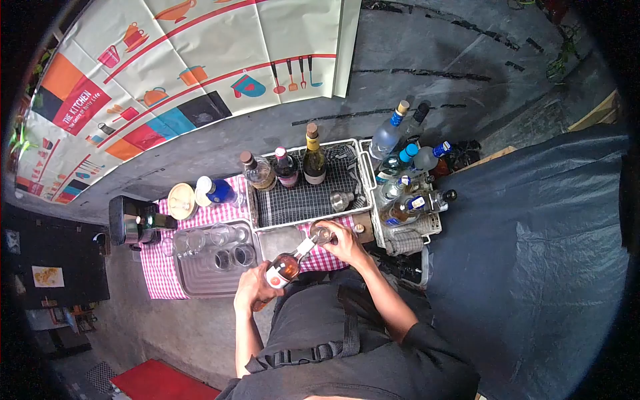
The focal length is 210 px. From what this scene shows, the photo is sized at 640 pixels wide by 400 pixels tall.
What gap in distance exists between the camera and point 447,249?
2.310 feet

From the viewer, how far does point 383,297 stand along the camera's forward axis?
432 mm

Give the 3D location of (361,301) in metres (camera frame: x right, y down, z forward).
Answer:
(0.097, 0.241, 0.442)

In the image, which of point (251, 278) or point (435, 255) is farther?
point (435, 255)

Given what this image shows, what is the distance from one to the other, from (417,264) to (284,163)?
0.761 m

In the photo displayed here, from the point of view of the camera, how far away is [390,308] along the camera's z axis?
0.415 metres

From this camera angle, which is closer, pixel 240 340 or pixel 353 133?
pixel 240 340

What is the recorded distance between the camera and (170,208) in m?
0.720

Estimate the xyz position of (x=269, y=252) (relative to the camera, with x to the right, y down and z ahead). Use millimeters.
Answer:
(-185, 185, 704)

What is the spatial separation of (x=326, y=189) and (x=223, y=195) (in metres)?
0.360

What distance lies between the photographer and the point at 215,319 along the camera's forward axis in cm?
135.1

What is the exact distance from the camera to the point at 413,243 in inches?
24.74

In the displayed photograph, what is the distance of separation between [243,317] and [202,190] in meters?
0.374

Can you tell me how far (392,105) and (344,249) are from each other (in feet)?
1.433

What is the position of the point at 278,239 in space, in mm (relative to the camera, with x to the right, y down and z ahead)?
(-148, 136, 707)

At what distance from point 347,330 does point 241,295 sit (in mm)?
284

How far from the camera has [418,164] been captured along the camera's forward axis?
0.582m

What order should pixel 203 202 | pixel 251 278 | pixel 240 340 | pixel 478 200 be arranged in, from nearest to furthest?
pixel 240 340, pixel 251 278, pixel 478 200, pixel 203 202

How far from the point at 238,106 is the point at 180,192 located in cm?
55.5

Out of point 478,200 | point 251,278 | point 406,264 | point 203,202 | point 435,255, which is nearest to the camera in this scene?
point 251,278

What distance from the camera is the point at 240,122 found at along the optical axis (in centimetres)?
48.8

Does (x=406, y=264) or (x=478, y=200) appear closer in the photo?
(x=478, y=200)

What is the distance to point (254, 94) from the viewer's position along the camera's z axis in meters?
0.394
